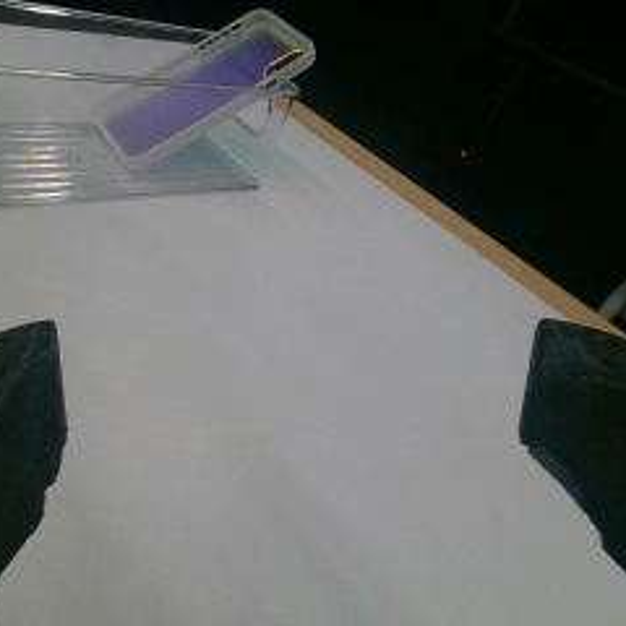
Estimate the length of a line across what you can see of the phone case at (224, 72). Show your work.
True size ≈ 14.6 cm
Edge pixels: (110, 142), (295, 30)
Size in pixels = √((295 − 110)² + (142 − 30)²) = 216 px
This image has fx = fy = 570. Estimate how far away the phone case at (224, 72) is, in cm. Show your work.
Depth = focal length × true size ÷ size in pixels = 570 × 14.6 ÷ 216 = 38.5 cm
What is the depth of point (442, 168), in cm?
192.1
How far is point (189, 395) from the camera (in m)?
0.24
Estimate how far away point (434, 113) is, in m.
1.59
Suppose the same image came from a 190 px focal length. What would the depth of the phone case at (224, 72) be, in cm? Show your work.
Depth = focal length × true size ÷ size in pixels = 190 × 14.6 ÷ 216 = 12.8 cm
